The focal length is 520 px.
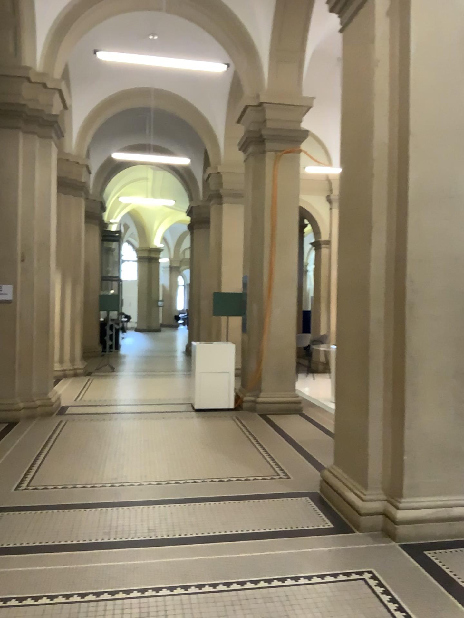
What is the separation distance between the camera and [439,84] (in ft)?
12.0

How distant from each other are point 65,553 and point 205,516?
1.04m

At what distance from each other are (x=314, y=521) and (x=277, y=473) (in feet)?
3.19

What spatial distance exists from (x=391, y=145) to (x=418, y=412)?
195 cm

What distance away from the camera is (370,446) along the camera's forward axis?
12.7 feet

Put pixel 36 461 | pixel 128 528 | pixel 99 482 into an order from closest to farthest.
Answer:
pixel 128 528, pixel 99 482, pixel 36 461

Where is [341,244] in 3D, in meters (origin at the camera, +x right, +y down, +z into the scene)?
(0.88, -0.52, 4.21)

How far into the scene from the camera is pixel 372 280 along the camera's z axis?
3.93 meters

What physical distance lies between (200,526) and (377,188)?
9.13 ft

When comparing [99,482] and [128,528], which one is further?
[99,482]

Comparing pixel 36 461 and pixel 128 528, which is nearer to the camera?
pixel 128 528

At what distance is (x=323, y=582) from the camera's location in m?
2.99

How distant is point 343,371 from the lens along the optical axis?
412cm

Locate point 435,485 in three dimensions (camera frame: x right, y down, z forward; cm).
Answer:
(144, 127, 368)

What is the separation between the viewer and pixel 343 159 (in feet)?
13.5

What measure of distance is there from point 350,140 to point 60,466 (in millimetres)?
3814

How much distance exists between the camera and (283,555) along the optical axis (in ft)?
10.8

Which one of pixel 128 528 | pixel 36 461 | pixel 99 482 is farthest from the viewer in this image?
pixel 36 461

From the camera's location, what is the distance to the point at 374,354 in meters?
3.87

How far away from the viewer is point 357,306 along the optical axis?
407cm

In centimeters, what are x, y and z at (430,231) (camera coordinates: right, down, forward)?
(139, -53, 364)

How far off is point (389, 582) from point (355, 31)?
3.87m
